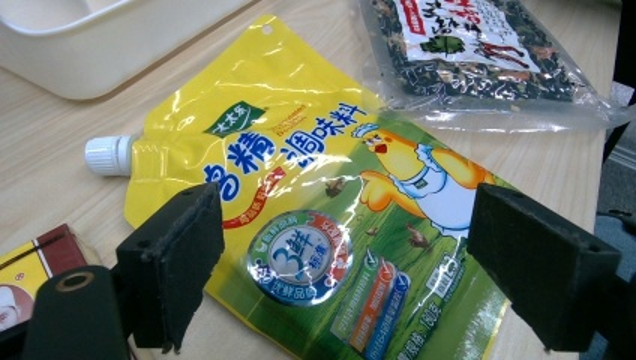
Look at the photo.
Q: teleop here, will the white cap near <107, 150> fit between the pads at 1.5 inches open?
[a] Yes [b] No
A: a
Q: Checking: how far is the white cap near <107, 150> from my camera right now?
[a] 6.3 inches [b] 3.5 inches [c] 1.1 inches [d] 1.9 inches
A: a
Q: Checking: how far is the packet near <347, 275> from the white cap near <107, 150>?
[a] 5.1 inches [b] 3.5 inches [c] 1.6 inches [d] 2.3 inches
A: a
